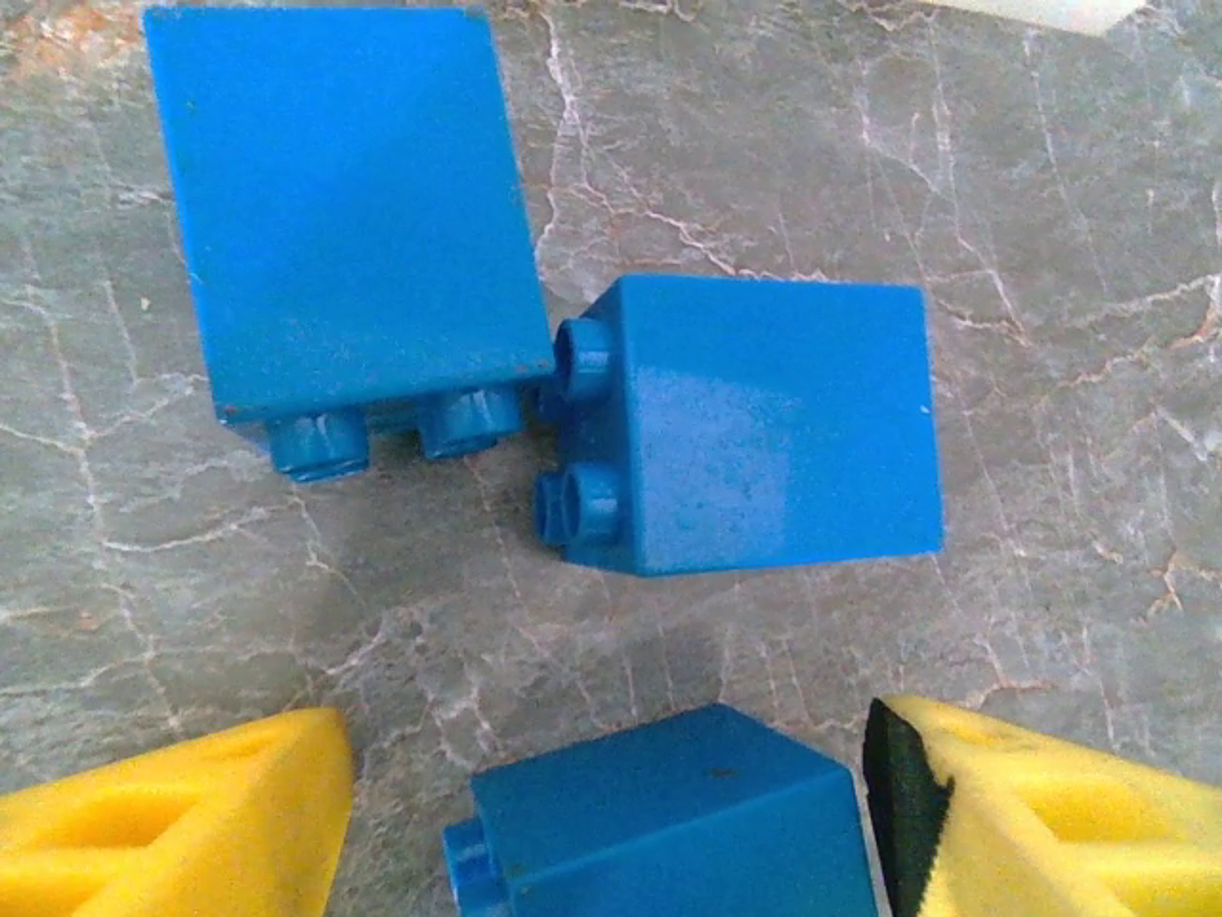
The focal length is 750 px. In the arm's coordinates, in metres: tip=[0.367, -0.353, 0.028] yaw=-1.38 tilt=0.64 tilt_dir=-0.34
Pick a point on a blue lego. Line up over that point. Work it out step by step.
Blue lego: at (667, 812)
Where the gripper would land: (611, 738)
Gap right in the image ≈ -0.001 m
Gap up in the image ≈ -0.003 m
Image right, in the arm's axes = (cos(yaw), sin(yaw)) = (cos(-1.38), sin(-1.38)) = (0.190, -0.982)
Image up, in the arm's axes = (-sin(yaw), cos(yaw)) = (0.982, 0.190)
Move = gap right * image right + gap up * image up = -0.001 * (0.190, -0.982) + (-0.003) * (0.982, 0.190) = (-0.003, 0.000) m
Goal = tip + move = (0.367, -0.353) + (-0.003, 0.000) = (0.364, -0.353) m
Distance to move = sqrt((-0.003)^2 + 0.000^2) = 0.003 m
Lined up before the move (within 0.02 m)? 0.003 < 0.02, so yes
